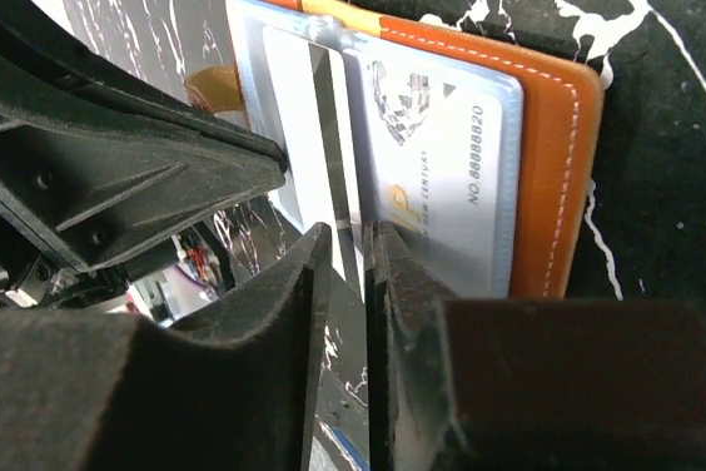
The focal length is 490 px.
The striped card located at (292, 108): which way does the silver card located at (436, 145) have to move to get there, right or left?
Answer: Left
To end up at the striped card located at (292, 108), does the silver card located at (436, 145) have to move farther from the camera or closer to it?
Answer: Farther
